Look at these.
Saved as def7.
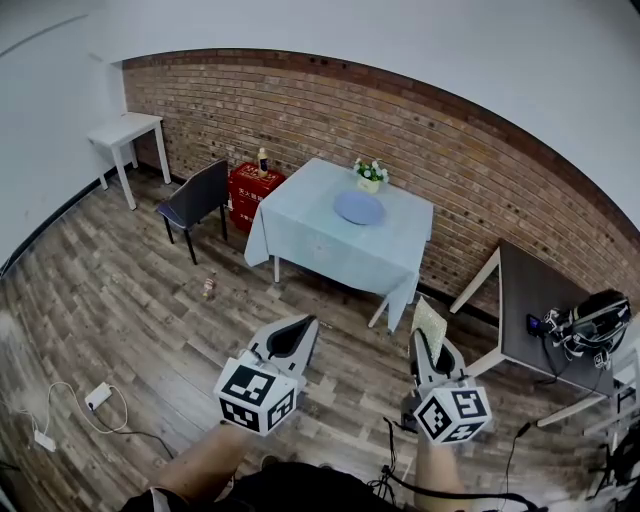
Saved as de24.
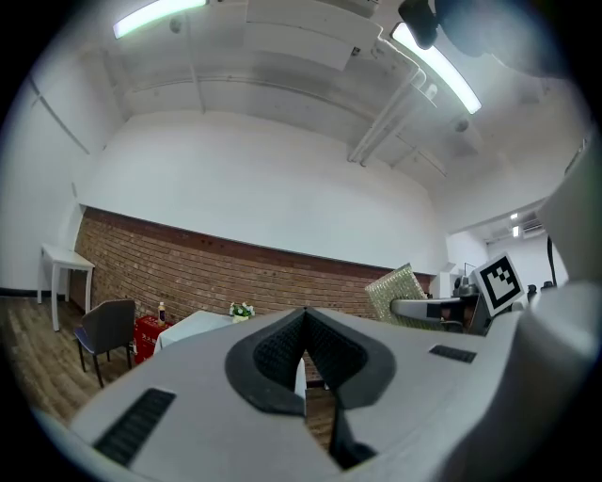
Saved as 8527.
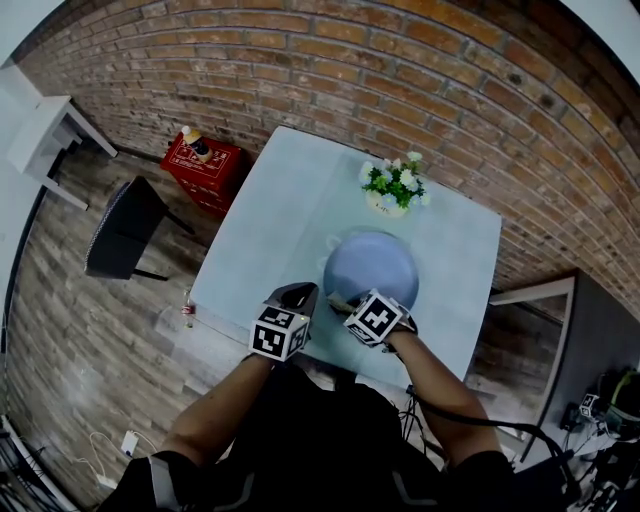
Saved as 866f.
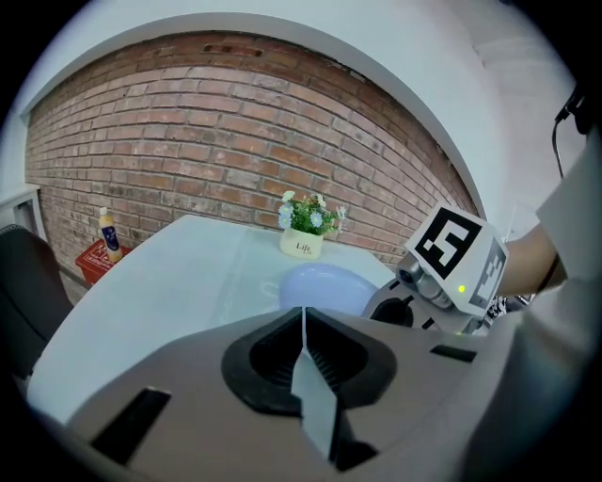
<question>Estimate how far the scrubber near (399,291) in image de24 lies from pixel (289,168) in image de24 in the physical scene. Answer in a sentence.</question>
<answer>The distance separating pixel (289,168) in image de24 and the scrubber near (399,291) in image de24 is roughly 151 cm.</answer>
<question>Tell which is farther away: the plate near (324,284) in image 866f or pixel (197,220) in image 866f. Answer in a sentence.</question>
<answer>Comparing how far the plate near (324,284) in image 866f and pixel (197,220) in image 866f are from the camera, the farther is pixel (197,220) in image 866f.</answer>
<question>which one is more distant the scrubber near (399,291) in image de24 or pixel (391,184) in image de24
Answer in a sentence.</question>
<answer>From the camera's viewpoint, the farther of the scrubber near (399,291) in image de24 and pixel (391,184) in image de24 is pixel (391,184) in image de24.</answer>
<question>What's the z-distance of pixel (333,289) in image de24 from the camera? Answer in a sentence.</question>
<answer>Pixel (333,289) in image de24 lies at roughly 139 cm from the camera.</answer>
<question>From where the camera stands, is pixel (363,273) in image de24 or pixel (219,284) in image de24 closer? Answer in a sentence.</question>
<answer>Between pixel (363,273) in image de24 and pixel (219,284) in image de24, the lens is nearest to pixel (219,284) in image de24.</answer>
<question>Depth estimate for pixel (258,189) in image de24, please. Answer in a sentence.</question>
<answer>Measured from the camera, pixel (258,189) in image de24 is 126 cm away.</answer>
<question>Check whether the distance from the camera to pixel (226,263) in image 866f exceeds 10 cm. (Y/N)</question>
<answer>Y</answer>
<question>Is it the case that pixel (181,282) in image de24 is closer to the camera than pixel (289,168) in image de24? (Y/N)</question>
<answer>Y</answer>
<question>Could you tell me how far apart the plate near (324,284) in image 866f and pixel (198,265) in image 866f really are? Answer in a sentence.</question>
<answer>The plate near (324,284) in image 866f and pixel (198,265) in image 866f sit about 26 cm from each other.</answer>
